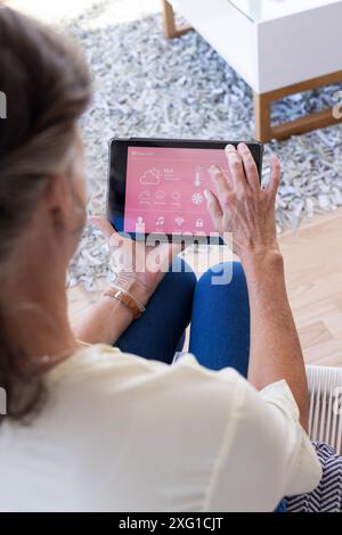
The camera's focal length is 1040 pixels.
**Which one is physically bigger: the tablet, or the gold bracelet at (125, 299)?**
the tablet

**distance camera the gold bracelet at (125, 299)
Answer in centimetres.**
157 centimetres

